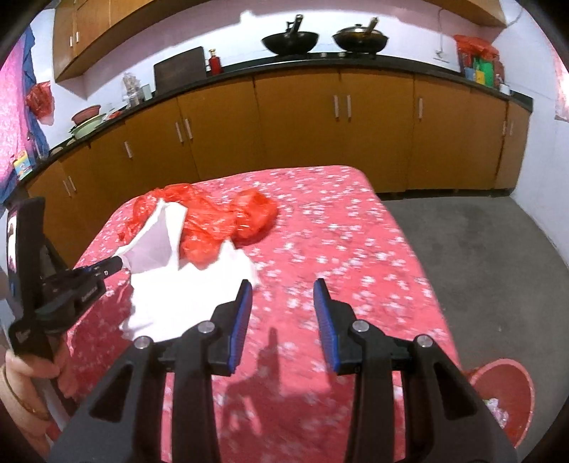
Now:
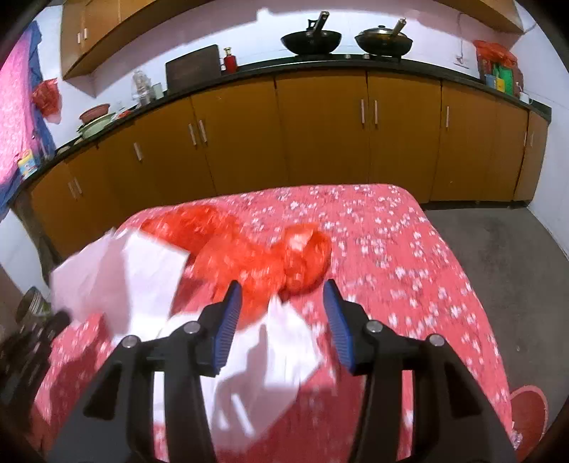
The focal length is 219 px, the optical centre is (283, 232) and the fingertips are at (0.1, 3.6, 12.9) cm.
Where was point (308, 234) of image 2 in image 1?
[252, 195]
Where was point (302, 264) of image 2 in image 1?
[248, 216]
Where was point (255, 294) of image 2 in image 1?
[213, 238]
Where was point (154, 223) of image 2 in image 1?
[144, 198]
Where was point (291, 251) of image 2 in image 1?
[239, 207]
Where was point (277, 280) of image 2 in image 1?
[229, 228]
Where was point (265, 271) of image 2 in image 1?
[220, 222]
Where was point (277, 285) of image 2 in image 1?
[229, 232]
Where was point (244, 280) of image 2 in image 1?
[206, 229]
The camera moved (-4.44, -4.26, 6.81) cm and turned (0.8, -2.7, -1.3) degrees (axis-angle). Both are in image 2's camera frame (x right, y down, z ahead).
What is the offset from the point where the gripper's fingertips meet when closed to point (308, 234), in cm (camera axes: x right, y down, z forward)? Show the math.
In image 1: (252, 195)
Lens distortion: small
Corrected for the turn = (252, 195) rotated by (-0.8, 2.7, 1.3) degrees = (263, 198)
Shift in x = 263 - 308 = -45 px
Pixels from centre = 263 - 283 = -20 px
Depth = (focal length * move right - pixels from centre * move ahead) / shift = (219 * (-4.44) - (-20) * 6.81) / (-45) = (-972.36 - (-136.2)) / (-45) = -836.16 / (-45) = 18.6 cm
Right of the camera = (x - centre x) * depth / focal length = (308 - 283) * 18.6 / 219 = 2.1 cm
Down from the camera = (y - centre y) * depth / focal length = (234 - 232) * 18.6 / 219 = 0.2 cm
Offset = (right, down, depth) - fingertips = (2.1, 0.2, 18.6) - (0.1, 3.6, 12.9) = (2.0, -3.4, 5.7) cm
Is that point where the fingertips would close? no
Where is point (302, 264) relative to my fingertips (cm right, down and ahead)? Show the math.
In image 1: (248, 216)
Lens distortion: small
Corrected for the turn = (248, 216) rotated by (-0.8, 2.7, 1.3) degrees = (259, 218)
Shift in y = 218 - 264 = -46 px
Pixels from centre = 218 - 232 = -14 px
Depth = (focal length * move down - pixels from centre * move ahead) / shift = (219 * (-4.26) - (-14) * 6.81) / (-46) = (-932.94 - (-95.34)) / (-46) = -837.6 / (-46) = 18.2 cm
Right of the camera = (x - centre x) * depth / focal length = (302 - 283) * 18.2 / 219 = 1.6 cm
Down from the camera = (y - centre y) * depth / focal length = (264 - 232) * 18.2 / 219 = 2.7 cm
Offset = (right, down, depth) - fingertips = (1.6, 2.7, 18.2) - (0.1, 3.6, 12.9) = (1.5, -0.9, 5.3) cm
Is that point where the fingertips would close? no
